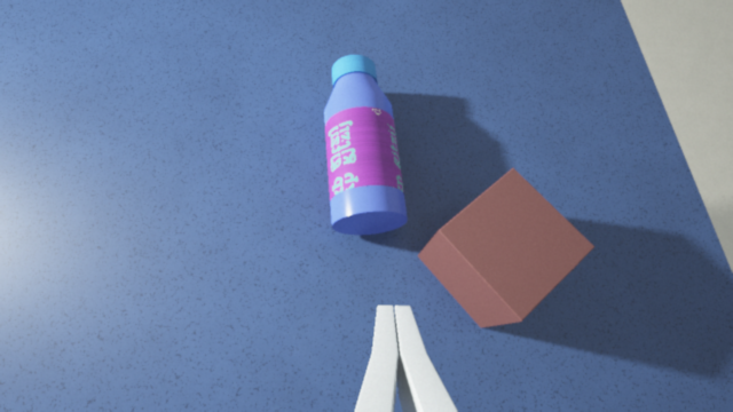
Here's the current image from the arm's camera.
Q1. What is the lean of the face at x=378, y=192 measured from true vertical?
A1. 78 deg

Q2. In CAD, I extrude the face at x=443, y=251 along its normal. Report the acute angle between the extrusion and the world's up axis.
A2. 90 deg

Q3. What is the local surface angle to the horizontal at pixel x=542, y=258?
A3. 0 deg

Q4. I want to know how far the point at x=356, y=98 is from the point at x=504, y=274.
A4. 13 cm

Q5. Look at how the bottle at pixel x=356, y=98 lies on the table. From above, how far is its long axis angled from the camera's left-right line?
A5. 85 deg

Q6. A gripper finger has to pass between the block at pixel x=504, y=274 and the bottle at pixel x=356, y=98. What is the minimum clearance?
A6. 2 cm

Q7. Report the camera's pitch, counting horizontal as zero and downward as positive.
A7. 69 deg

